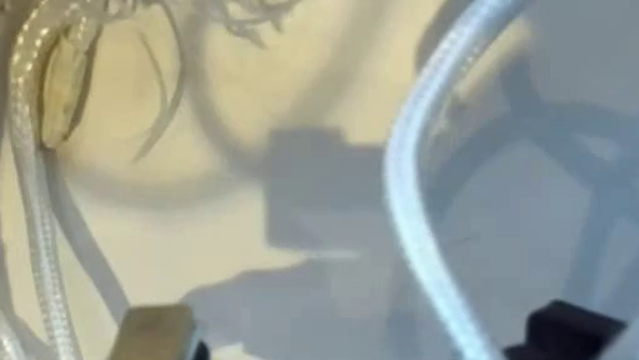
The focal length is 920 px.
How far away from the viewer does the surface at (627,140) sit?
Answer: approx. 0.234 m
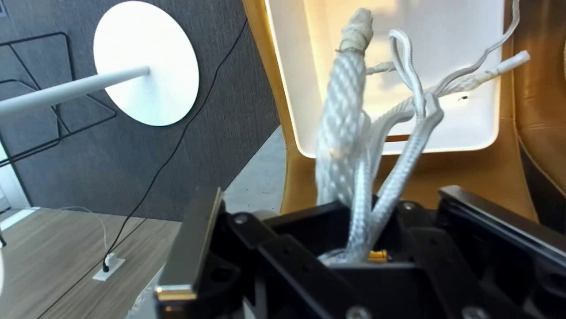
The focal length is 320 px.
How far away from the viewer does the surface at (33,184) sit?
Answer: approx. 2.270 m
